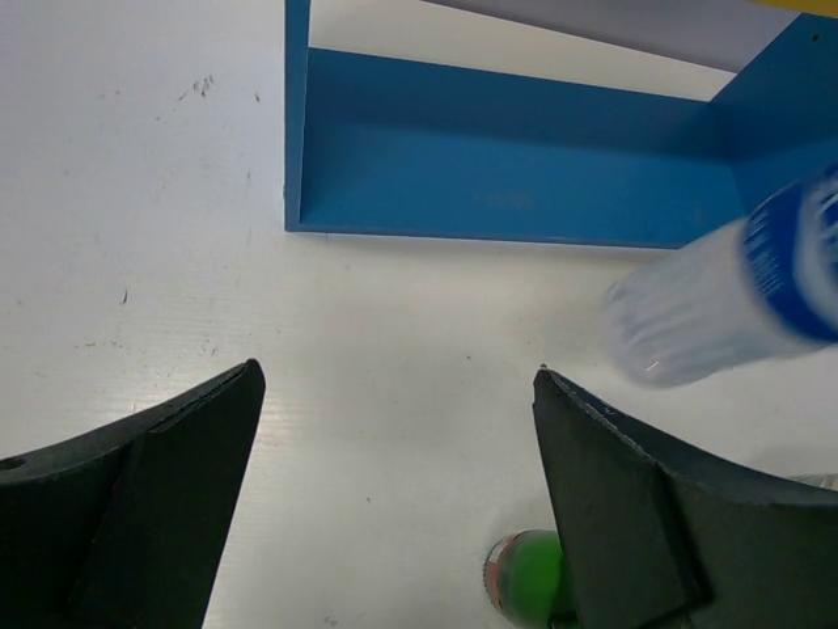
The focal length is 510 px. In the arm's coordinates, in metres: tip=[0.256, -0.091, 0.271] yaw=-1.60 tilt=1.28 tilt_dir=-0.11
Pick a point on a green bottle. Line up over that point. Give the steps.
Green bottle: pixel (525, 573)
Going straight down, the gripper lands at: (319, 468)
Error right in the image: about 0.128 m
Error up in the image: about -0.065 m
Image right, in the arm's axes = (cos(yaw), sin(yaw)) = (cos(-1.60), sin(-1.60)) = (-0.029, -1.000)
Image up, in the arm's axes = (-sin(yaw), cos(yaw)) = (1.000, -0.029)
Move = error right * image right + error up * image up = 0.128 * (-0.029, -1.000) + (-0.065) * (1.000, -0.029) = (-0.069, -0.126) m
Goal = tip + move = (0.256, -0.091) + (-0.069, -0.126) = (0.187, -0.217) m
Length of the move = sqrt((-0.069)^2 + (-0.126)^2) = 0.144 m
Lined up already (within 0.02 m)? 0.144 >= 0.02, so no
